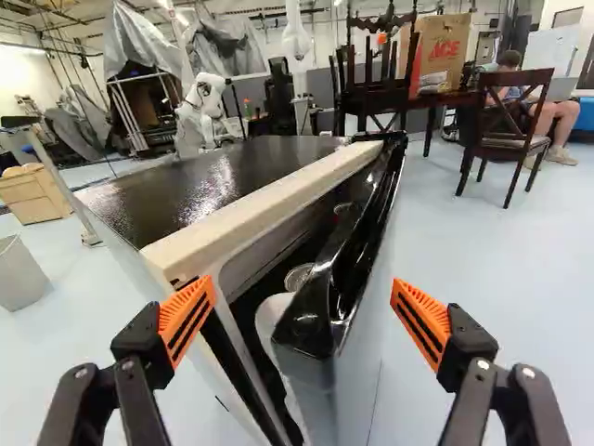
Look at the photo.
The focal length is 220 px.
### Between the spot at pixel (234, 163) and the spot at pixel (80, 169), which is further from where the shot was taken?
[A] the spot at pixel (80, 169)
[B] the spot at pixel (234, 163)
A

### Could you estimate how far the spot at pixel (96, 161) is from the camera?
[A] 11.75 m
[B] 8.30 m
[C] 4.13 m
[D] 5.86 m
D

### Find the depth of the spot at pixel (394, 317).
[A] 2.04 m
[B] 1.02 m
B

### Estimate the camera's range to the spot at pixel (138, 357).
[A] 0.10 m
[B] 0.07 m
A

